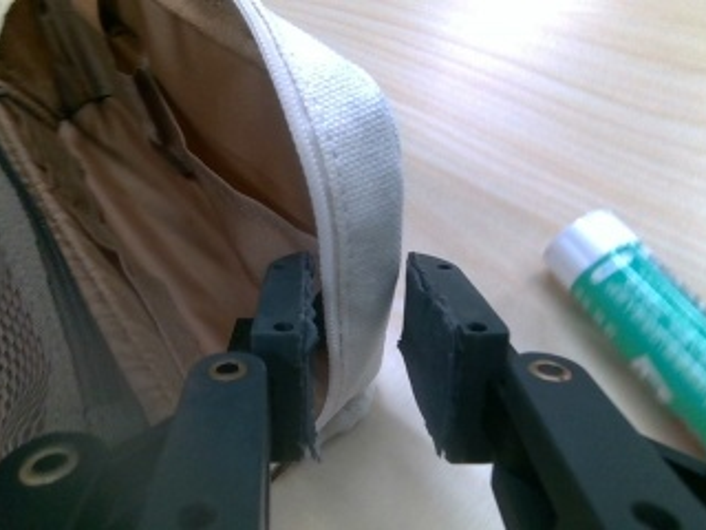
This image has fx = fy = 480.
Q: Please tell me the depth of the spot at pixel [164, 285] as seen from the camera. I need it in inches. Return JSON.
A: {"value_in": 7.1}
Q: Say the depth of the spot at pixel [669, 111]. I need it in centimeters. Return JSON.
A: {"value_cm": 21.6}
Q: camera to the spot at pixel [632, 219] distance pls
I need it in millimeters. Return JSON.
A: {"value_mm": 186}
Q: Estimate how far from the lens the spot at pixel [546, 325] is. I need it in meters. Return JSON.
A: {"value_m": 0.166}
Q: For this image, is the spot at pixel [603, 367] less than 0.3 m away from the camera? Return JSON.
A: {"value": true}
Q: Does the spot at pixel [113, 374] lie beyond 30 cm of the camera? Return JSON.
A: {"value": false}
